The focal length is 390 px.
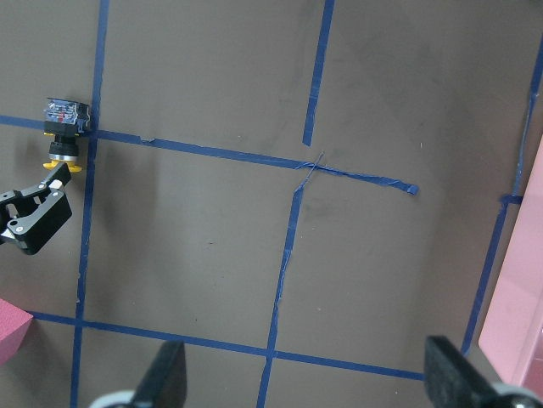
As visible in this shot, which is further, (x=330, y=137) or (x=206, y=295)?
(x=206, y=295)

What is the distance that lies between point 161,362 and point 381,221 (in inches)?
14.54

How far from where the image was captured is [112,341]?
495 millimetres

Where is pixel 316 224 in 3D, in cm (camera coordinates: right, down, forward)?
(5.1, 2.3, 46.1)

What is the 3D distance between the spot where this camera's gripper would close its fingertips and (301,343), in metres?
0.347

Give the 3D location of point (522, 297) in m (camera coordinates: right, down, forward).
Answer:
(0.262, 0.096, 0.411)

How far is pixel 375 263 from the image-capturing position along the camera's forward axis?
1.531ft

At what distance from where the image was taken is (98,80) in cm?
44.1

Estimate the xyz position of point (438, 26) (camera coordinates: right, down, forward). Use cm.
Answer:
(17.7, -19.0, 41.8)

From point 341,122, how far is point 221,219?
0.581 feet

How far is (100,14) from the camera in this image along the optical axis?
0.428 m

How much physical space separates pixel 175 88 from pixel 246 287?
0.804 feet

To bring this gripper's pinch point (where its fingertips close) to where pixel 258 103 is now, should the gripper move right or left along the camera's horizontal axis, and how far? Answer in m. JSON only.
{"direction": "left", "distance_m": 0.028}

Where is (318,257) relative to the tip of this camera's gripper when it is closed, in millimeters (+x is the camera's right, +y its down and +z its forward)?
(43, 5, 307)

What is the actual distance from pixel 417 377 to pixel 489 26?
1.360 ft

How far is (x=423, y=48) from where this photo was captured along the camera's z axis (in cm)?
42.3

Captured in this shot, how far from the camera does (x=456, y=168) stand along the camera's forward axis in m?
0.444

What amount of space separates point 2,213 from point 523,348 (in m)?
0.504

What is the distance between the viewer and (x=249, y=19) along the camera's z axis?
1.390 ft

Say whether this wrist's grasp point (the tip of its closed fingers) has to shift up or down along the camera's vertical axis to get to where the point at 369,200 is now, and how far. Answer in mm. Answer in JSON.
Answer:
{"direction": "up", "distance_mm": 64}

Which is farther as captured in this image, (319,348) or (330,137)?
(319,348)

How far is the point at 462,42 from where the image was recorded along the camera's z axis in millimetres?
420

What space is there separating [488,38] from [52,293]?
0.584 metres

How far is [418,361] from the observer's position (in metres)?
0.487

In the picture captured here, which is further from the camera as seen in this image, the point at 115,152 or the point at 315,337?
the point at 315,337
